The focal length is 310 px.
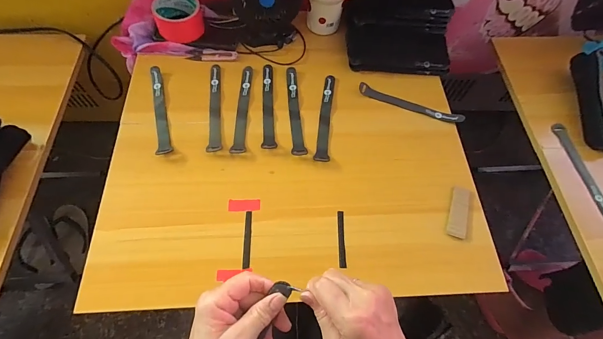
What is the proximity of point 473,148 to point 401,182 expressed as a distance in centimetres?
95.7

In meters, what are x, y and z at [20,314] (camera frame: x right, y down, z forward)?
(-0.828, 0.428, 0.910)

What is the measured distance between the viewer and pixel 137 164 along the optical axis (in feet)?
1.614

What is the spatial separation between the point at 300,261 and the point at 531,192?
3.393 feet

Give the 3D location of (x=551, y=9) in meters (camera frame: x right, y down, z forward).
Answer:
(0.562, -0.361, 0.696)

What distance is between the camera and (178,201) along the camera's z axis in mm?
476

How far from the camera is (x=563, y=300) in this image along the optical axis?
2.370 feet

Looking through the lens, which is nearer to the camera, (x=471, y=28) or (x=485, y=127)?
(x=471, y=28)

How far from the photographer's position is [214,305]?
278mm

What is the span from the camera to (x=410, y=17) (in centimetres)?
61.6

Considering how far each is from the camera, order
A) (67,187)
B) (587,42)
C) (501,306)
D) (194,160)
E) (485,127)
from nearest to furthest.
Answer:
1. (194,160)
2. (587,42)
3. (501,306)
4. (67,187)
5. (485,127)

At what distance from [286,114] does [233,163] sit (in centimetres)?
13.3

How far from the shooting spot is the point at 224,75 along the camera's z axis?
0.591m

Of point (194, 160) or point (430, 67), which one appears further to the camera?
point (430, 67)

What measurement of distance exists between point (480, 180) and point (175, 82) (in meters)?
1.187

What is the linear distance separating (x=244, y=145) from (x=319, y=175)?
0.451 ft

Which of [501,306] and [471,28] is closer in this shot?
[471,28]

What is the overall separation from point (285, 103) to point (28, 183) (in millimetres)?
467

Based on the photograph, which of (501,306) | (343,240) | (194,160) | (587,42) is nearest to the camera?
(343,240)

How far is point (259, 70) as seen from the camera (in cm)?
59.8

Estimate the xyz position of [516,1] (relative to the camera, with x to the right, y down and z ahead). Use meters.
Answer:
(0.475, -0.370, 0.682)

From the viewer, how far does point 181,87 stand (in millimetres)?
577

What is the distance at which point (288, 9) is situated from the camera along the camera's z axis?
0.602 m
